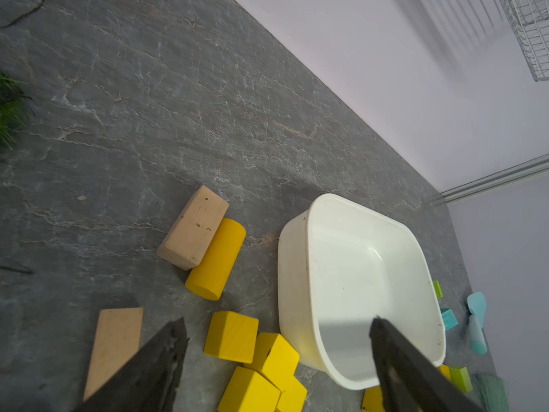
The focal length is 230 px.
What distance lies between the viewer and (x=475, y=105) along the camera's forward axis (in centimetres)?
55.1

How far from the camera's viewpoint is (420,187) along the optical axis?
2.165 ft

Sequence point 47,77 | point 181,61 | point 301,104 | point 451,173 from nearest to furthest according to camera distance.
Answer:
point 47,77
point 181,61
point 301,104
point 451,173

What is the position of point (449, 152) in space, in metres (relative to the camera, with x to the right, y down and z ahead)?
(0.502, -0.143, 0.668)

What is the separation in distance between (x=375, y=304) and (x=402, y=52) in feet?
1.489

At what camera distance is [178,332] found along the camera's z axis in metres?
0.091

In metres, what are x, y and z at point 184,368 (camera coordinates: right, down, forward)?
(-0.068, 0.114, 0.174)

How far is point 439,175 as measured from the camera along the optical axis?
74.5 cm

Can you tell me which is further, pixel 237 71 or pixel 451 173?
pixel 451 173

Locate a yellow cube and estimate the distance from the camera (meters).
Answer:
(230, 337), 0.173 meters

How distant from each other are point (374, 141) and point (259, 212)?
41.4cm

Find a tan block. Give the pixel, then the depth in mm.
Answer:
[195, 227], 184 mm

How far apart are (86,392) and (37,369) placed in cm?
3.1

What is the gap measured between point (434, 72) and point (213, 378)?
0.635m

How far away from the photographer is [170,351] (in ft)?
0.273

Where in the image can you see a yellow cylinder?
(217, 258)

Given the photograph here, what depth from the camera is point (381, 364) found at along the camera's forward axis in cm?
8.6

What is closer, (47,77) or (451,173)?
(47,77)

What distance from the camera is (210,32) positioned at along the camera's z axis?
12.50 inches

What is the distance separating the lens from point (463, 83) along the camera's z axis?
1.674 ft
